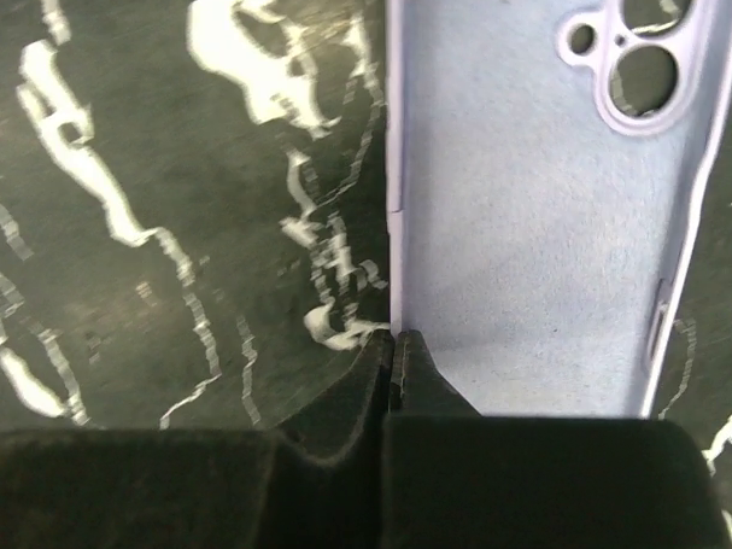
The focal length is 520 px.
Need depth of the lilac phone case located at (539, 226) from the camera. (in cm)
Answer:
About 14 cm
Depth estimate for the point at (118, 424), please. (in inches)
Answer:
About 7 in
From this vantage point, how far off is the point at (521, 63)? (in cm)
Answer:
About 12 cm
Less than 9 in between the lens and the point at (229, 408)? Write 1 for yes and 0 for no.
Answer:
1
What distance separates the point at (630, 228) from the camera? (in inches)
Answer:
About 5 in
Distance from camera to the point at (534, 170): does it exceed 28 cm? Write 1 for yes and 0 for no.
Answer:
0
